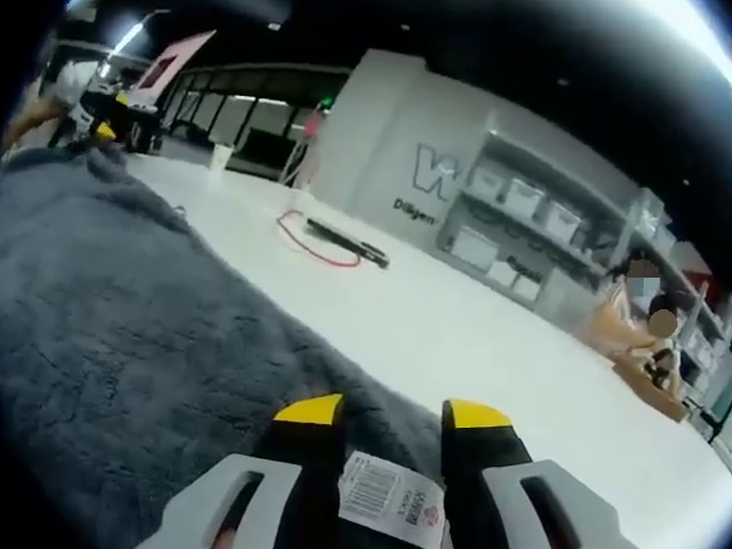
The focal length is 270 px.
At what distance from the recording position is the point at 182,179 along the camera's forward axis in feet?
1.390

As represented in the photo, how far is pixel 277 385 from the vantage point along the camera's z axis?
115mm

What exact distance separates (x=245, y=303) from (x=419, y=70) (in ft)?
9.425

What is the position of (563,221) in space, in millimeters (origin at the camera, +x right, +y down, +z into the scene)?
(1559, -434, 1674)

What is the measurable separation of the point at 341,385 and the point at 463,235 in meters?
2.098

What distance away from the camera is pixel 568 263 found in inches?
77.54

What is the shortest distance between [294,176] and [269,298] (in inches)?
99.24

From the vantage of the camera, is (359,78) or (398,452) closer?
(398,452)

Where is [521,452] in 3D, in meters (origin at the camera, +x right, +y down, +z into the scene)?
(0.046, 0.055, 0.058)

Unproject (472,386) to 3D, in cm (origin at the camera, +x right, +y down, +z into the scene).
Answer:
(8.8, 9.4, 19.6)

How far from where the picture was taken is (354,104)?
7.428 feet

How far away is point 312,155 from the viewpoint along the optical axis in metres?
2.406

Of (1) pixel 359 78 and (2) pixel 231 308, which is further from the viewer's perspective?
(1) pixel 359 78

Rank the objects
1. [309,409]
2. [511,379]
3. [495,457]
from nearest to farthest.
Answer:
[495,457]
[309,409]
[511,379]

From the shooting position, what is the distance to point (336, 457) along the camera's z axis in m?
0.067

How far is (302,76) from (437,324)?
3.770 meters

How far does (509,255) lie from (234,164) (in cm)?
256.5

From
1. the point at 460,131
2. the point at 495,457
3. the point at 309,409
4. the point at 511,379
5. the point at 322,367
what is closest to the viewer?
the point at 495,457

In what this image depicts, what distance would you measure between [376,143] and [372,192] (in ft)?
1.588

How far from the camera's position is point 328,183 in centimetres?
245.1

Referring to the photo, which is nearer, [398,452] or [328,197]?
[398,452]

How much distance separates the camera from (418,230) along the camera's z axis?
7.777 feet

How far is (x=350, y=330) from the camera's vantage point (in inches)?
8.20
